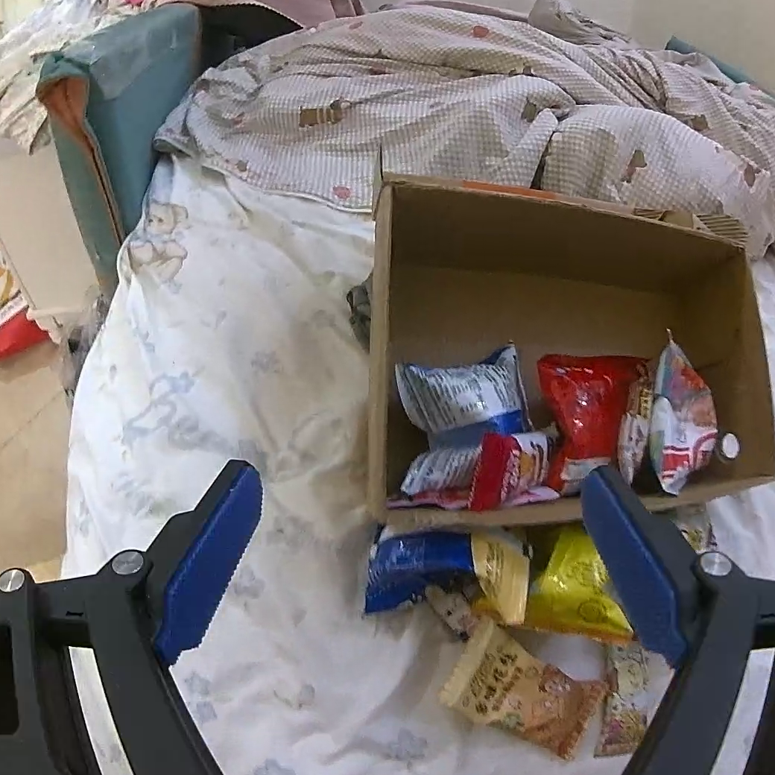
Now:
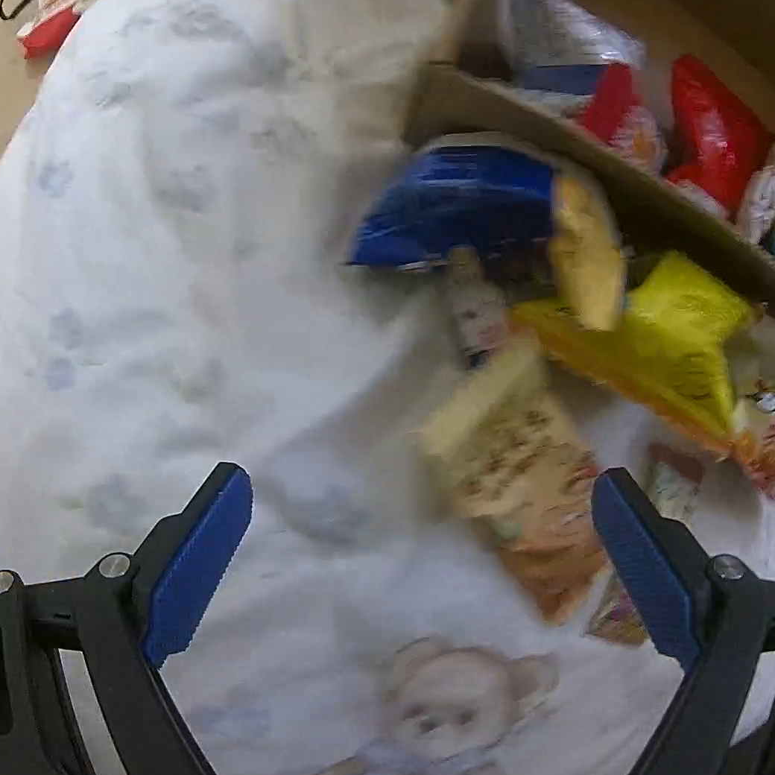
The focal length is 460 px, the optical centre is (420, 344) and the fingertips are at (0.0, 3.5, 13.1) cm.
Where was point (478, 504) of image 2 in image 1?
[489, 715]
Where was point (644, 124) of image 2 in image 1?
[523, 450]
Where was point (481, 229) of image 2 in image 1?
[437, 577]
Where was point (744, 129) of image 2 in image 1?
[607, 382]
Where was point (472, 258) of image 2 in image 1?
[438, 589]
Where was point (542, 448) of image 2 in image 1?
[516, 674]
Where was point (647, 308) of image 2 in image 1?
[549, 584]
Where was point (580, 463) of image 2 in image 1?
[543, 673]
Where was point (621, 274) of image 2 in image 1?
[527, 575]
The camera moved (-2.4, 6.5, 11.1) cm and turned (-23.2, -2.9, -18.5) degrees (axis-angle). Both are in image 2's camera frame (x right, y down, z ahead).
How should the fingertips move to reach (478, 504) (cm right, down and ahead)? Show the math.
In image 1: (489, 715)
Lens distortion: too large to triangulate
Depth by eye: about 14.7 cm
Right of the camera: about 2.0 cm
Down from the camera: about 5.4 cm
Offset = (right, down, depth) - fingertips = (2.0, 5.4, 14.7) - (0.0, 3.5, 13.1) = (2.0, 1.9, 1.6) cm
If I closed now, would that point be between the fingertips? no
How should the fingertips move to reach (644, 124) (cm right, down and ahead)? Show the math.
In image 1: (523, 450)
Lens distortion: too large to triangulate
Depth by eye: about 15.5 cm
Right of the camera: about 9.1 cm
Down from the camera: about -9.0 cm
Offset = (right, down, depth) - fingertips = (9.1, -9.0, 15.5) - (0.0, 3.5, 13.1) = (9.1, -12.5, 2.4) cm
If I closed now, would that point be between the fingertips? no
